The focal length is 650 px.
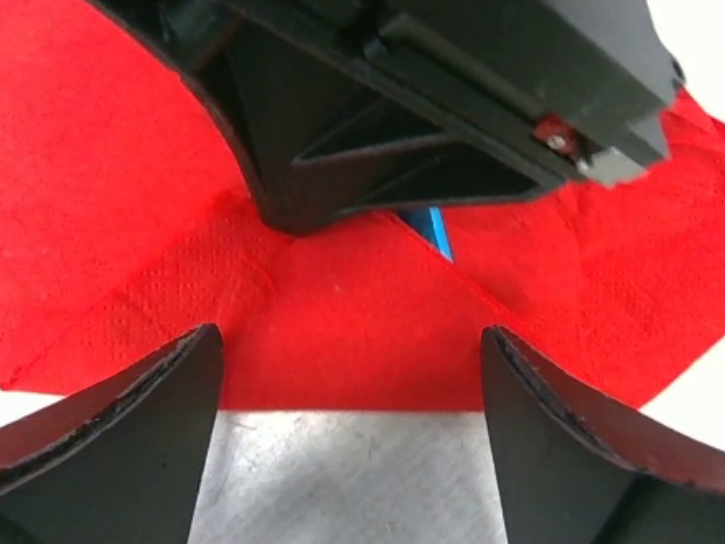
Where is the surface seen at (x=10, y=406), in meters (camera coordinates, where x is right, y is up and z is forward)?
(-0.088, -0.034, 0.163)

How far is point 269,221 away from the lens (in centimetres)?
15.8

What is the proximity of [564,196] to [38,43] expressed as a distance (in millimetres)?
156

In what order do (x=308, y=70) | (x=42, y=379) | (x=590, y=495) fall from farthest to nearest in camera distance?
(x=42, y=379) > (x=308, y=70) > (x=590, y=495)

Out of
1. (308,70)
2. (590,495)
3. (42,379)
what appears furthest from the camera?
(42,379)

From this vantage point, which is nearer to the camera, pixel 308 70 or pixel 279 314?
pixel 308 70

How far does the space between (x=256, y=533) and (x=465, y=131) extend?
0.116 meters

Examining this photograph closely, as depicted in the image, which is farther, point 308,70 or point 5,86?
point 5,86

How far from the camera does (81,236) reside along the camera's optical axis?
173mm

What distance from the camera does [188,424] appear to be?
0.123 m

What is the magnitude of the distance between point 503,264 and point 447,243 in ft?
0.055

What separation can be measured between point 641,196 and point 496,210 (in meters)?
0.041

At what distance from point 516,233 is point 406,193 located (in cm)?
5.7

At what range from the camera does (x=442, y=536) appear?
164 mm

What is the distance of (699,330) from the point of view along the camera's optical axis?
0.548 feet

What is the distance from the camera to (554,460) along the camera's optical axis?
90 mm

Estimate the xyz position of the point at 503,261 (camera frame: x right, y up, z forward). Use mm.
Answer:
(39, 3, 178)

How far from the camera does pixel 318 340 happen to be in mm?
168

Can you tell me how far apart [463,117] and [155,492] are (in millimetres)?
76

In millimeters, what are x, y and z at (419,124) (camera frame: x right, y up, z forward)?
(9, 25, 108)

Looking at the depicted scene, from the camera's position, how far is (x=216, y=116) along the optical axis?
107mm

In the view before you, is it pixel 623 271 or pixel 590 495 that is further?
pixel 623 271

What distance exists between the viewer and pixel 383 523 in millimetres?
164
